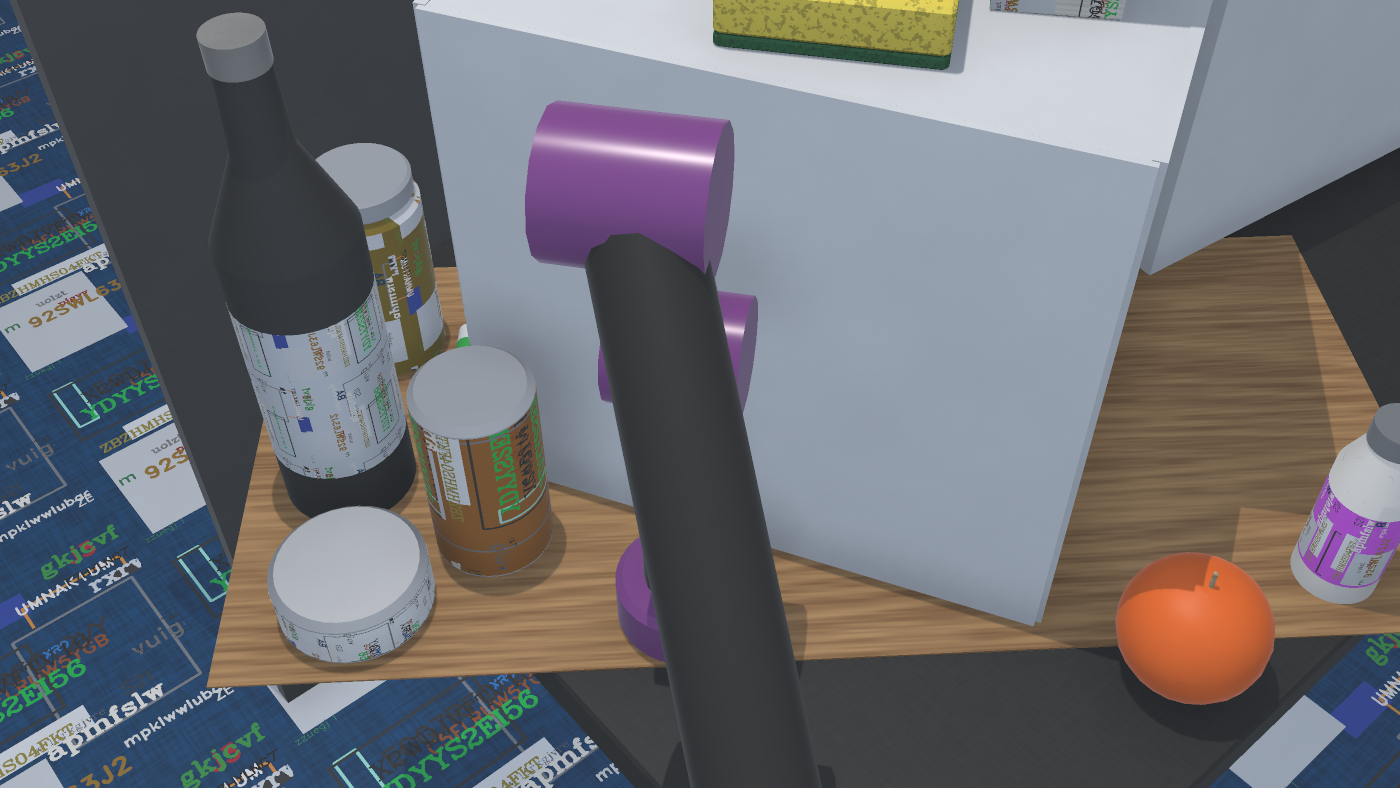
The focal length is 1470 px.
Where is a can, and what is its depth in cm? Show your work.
Location: (482, 459)
Endpoints: (421, 471), (543, 451)
Span in the image = sqrt((543 - 421)**2 + (471 - 451)**2) = 124 px
True span ~ 6.4 cm
Distance from the camera = focal length * true span / span in the image = 1470 * 6.4 / 124 = 75.9 cm
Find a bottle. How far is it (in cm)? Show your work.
Location: (301, 292)
Endpoints: (219, 281), (367, 248)
Span in the image = sqrt((367 - 219)**2 + (281 - 248)**2) = 152 px
True span ~ 7.3 cm
Distance from the camera = focal length * true span / span in the image = 1470 * 7.3 / 152 = 70.6 cm
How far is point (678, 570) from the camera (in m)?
0.48
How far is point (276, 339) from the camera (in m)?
0.74
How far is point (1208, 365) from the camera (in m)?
0.93
